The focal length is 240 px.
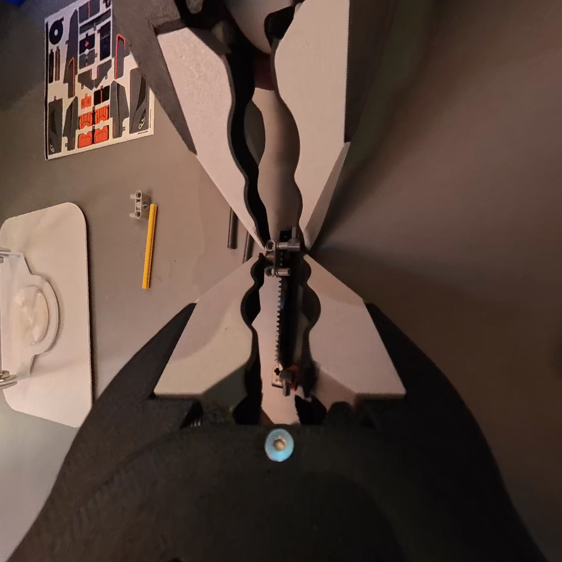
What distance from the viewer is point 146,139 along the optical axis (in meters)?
0.204

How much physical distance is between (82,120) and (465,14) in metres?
0.316

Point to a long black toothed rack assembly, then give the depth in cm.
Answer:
(284,319), 15.4 cm

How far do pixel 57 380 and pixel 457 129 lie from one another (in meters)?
0.396

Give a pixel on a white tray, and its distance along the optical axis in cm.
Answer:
[51, 304], 24.4 cm

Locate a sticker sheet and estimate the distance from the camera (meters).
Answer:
[97, 78], 0.227 meters

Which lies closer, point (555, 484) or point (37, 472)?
point (555, 484)

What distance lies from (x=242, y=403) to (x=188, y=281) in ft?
0.331

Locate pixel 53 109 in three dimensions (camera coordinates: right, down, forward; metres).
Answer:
(-0.244, -0.183, 0.253)

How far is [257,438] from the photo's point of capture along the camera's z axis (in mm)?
50

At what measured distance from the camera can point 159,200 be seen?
20.0 cm

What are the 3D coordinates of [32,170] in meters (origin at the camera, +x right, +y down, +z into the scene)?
(-0.283, -0.126, 0.269)

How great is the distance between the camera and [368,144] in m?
0.139

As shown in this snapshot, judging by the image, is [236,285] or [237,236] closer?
[236,285]

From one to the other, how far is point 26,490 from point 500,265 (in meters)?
0.506

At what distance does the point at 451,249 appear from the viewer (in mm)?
125

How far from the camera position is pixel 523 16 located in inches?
4.45

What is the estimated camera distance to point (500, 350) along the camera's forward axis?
0.118 m

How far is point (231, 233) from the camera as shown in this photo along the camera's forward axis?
169 mm

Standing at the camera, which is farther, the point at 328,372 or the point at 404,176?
the point at 404,176
